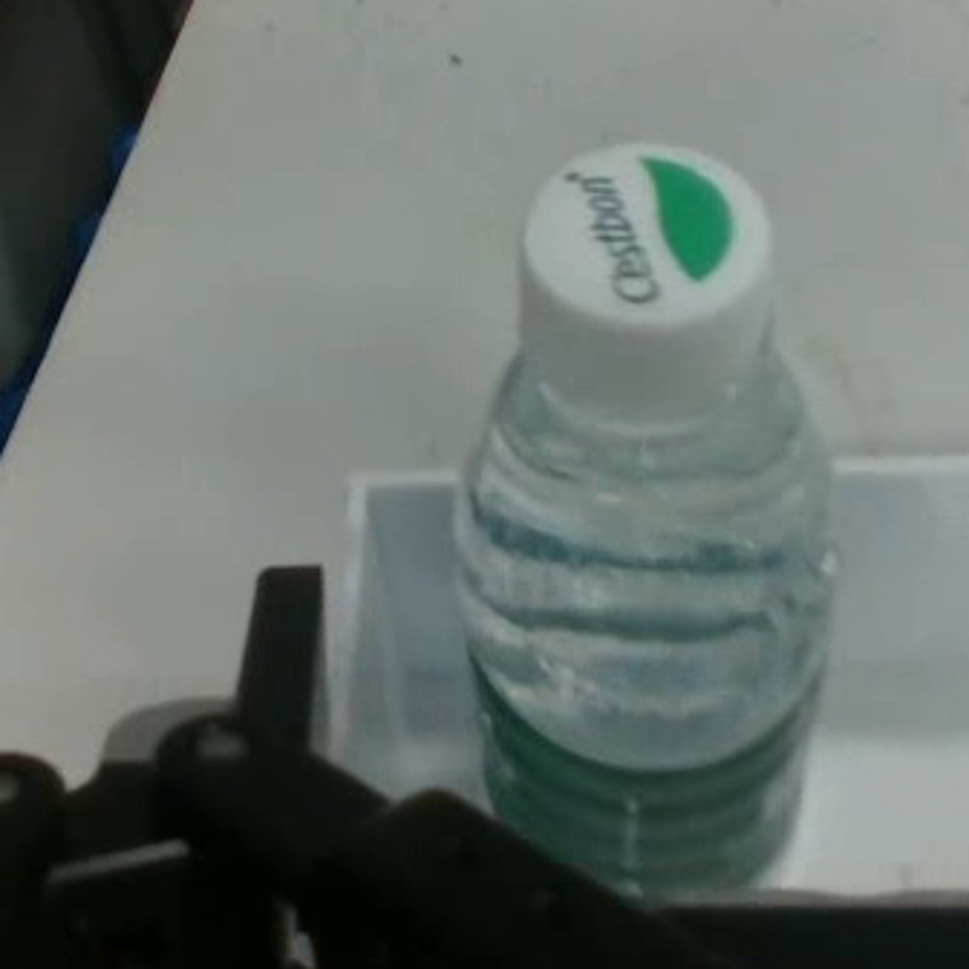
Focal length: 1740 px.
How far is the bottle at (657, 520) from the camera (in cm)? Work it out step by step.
Actual size ~ 5.6 cm
Edges: (453, 534), (828, 509)
Apparent size = sqrt((828 - 453)**2 + (534 - 509)**2) = 376 px
Distance from the camera = focal length * actual size / apparent size = 1740 * 5.6 / 376 = 25.9 cm
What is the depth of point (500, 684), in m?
0.276
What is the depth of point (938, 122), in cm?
48.2
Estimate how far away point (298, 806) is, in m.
0.125
